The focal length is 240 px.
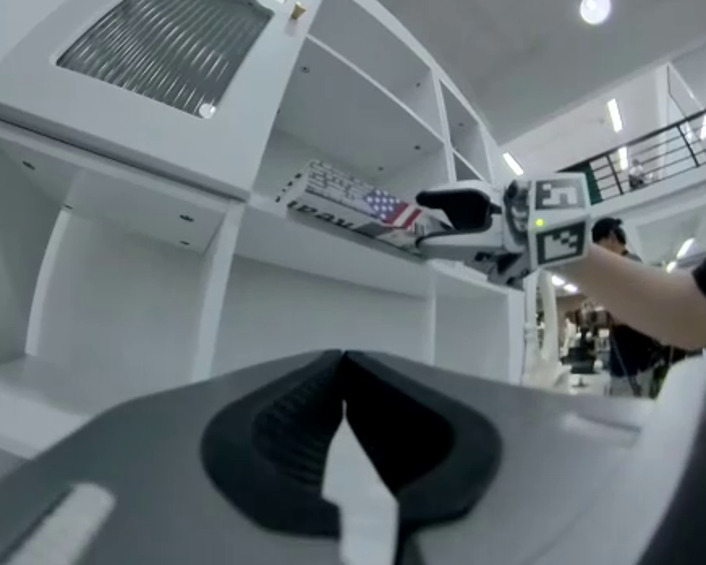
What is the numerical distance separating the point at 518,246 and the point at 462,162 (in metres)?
0.462

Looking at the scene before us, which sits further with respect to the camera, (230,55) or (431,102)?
(431,102)

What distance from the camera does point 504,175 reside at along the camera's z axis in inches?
62.25

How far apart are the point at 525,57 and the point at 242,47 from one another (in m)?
5.006

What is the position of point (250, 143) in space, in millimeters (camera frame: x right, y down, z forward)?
(-102, -135, 202)

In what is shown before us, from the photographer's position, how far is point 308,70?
13.21 inches

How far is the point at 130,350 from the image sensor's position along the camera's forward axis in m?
0.314

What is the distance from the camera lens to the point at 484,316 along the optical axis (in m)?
0.696

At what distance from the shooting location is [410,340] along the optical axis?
0.751 meters

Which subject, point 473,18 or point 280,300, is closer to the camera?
point 280,300

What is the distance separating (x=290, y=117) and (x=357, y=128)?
15.6cm

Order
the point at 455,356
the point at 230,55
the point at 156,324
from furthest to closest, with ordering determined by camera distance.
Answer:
the point at 455,356 → the point at 156,324 → the point at 230,55

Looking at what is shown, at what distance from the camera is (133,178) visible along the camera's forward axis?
148 millimetres

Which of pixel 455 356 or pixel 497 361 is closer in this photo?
pixel 497 361

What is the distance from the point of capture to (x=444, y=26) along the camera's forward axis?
2.558m

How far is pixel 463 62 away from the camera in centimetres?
323.3

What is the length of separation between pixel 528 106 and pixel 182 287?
239.34 inches

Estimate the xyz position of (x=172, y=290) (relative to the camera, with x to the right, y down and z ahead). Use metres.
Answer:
(-0.304, 0.025, 0.359)

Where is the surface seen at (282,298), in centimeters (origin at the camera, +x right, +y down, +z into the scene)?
(-14.6, 3.7, 50.4)

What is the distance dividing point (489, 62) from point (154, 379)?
5785 millimetres

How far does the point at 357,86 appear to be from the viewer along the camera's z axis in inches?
14.73

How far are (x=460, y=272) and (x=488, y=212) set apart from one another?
20.6 cm

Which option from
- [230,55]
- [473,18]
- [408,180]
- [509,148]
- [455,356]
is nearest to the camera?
[230,55]
